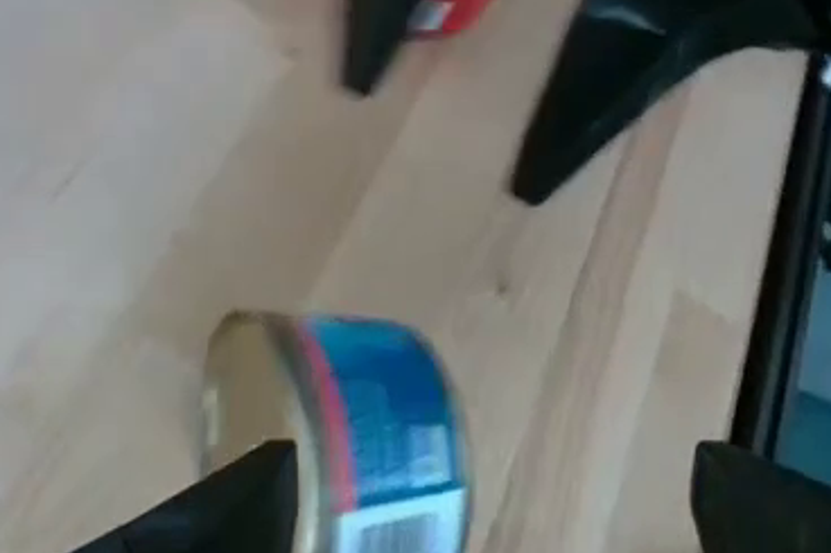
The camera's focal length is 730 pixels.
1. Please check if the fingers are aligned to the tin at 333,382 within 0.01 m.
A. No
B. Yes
A
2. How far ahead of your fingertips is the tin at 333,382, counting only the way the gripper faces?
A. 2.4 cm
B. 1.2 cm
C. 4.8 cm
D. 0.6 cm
C
